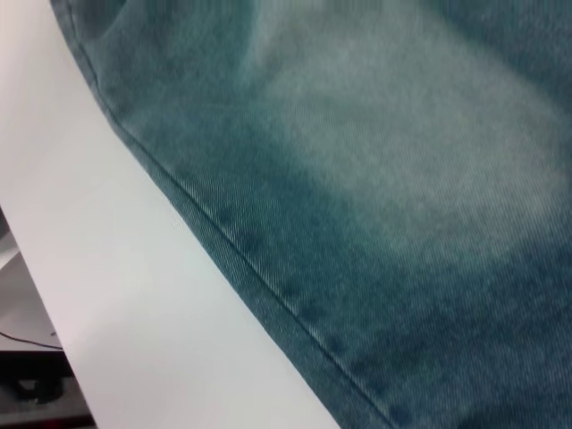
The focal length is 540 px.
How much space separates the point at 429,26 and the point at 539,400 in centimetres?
15.9

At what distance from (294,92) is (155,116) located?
8.5 centimetres

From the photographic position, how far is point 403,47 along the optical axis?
24.4 centimetres

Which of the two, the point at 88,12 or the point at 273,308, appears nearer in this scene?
the point at 273,308

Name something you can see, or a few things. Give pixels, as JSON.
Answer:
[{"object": "cable", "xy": [29, 341]}]

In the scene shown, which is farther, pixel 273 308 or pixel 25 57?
pixel 25 57

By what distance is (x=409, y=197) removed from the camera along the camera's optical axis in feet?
0.744

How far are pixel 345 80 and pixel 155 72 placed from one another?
11.6 centimetres

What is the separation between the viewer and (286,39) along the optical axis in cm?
27.1

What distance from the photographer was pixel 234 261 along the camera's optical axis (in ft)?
0.845

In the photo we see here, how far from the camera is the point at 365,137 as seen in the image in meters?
0.243

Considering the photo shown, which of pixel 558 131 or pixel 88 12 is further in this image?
pixel 88 12

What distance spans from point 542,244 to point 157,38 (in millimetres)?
227

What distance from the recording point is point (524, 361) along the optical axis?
196mm

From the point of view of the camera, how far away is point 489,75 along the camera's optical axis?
0.732 feet

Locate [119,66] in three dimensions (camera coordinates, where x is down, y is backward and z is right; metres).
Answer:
(-0.086, -0.315, -0.100)

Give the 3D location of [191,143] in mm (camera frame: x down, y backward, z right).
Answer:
(-38, -286, -53)

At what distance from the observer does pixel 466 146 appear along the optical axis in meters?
0.221
